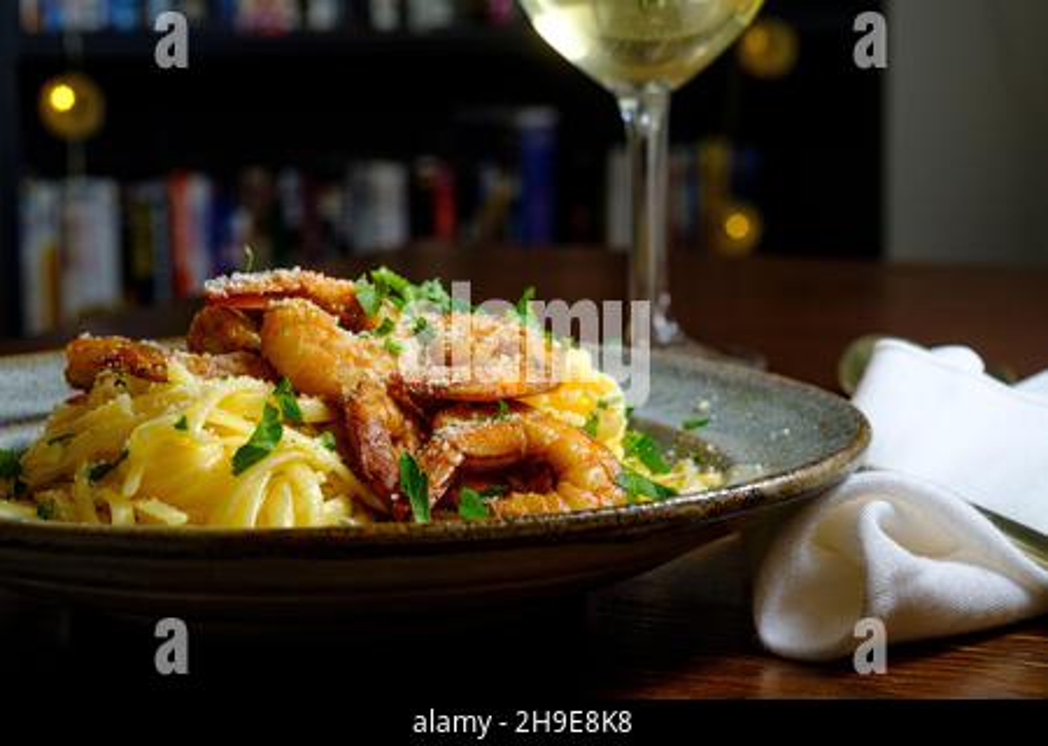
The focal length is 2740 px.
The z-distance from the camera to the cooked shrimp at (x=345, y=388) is 67 cm.
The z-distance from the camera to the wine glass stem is 101 cm.
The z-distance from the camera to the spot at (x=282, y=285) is 71 cm.
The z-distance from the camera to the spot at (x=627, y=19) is 96 cm.
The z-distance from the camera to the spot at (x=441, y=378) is 68 cm.
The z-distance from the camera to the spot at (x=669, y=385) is 80 cm.
